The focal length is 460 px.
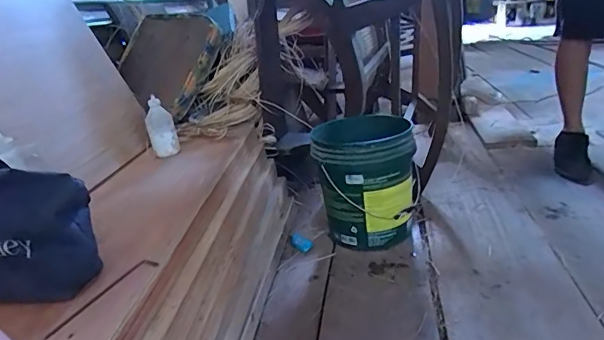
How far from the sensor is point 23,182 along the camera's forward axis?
2.300 feet

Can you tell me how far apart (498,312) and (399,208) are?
383mm

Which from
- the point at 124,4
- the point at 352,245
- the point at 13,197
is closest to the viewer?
the point at 13,197

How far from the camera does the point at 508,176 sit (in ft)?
5.36

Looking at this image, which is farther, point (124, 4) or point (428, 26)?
point (124, 4)

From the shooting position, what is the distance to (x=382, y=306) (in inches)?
42.35

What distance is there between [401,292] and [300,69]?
99.4cm

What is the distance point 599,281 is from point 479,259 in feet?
0.87

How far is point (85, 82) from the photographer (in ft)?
4.43

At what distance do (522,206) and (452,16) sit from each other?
2.304ft

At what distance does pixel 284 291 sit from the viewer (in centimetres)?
120.6

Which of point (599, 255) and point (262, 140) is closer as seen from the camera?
point (599, 255)

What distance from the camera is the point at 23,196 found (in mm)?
696

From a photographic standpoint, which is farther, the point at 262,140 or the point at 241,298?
the point at 262,140

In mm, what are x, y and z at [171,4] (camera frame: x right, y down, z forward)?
(-666, -845, 2322)

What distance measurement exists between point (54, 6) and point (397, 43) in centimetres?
116.3

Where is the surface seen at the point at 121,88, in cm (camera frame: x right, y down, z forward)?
(-56.6, -25.5, 142.7)

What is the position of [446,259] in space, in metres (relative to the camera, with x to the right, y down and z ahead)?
(0.396, 0.245, 1.246)

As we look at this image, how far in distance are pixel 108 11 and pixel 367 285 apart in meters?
1.49

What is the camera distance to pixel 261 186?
1.36 metres

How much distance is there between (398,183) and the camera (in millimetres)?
1276

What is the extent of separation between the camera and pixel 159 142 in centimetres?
130.7

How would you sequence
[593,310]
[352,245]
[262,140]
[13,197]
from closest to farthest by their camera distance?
[13,197], [593,310], [352,245], [262,140]
